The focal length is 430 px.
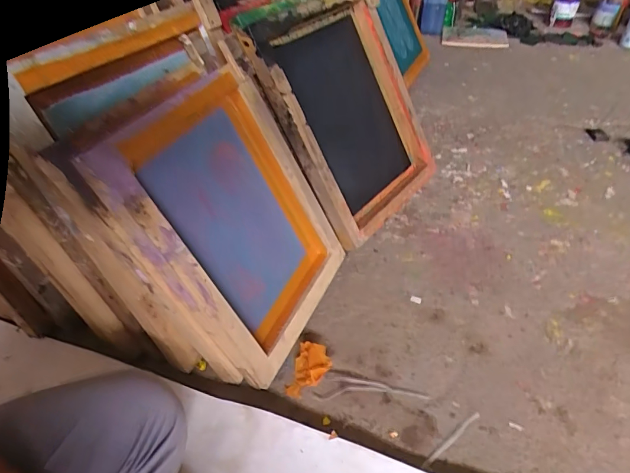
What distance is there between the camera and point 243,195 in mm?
699

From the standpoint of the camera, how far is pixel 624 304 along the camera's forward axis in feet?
2.51

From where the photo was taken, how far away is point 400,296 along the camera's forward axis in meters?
0.79

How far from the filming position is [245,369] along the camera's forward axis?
638mm

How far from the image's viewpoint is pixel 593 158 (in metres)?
1.07

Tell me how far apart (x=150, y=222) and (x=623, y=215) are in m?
0.95

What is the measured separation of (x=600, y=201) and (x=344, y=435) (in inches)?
30.84

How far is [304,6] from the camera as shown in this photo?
79.9 centimetres

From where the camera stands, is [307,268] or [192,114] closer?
[192,114]

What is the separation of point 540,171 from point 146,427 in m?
0.99

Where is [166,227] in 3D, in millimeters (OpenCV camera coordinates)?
(-186, -11, 539)

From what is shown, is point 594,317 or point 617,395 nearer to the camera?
point 617,395

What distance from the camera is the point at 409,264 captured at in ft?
2.80

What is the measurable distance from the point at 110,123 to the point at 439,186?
0.73 meters

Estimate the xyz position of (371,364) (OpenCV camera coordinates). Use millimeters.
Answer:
(91, 207, 698)

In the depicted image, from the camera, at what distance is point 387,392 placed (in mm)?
663

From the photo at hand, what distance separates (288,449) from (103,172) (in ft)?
1.39

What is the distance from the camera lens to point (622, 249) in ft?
2.79

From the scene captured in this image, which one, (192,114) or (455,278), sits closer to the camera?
(192,114)

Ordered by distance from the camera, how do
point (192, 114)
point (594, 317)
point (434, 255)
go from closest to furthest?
point (192, 114) < point (594, 317) < point (434, 255)

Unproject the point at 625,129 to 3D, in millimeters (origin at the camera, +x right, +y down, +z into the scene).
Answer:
(859, -295, 1192)

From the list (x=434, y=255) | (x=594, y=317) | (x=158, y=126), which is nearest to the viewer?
(x=158, y=126)

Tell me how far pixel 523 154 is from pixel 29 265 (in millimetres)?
1081
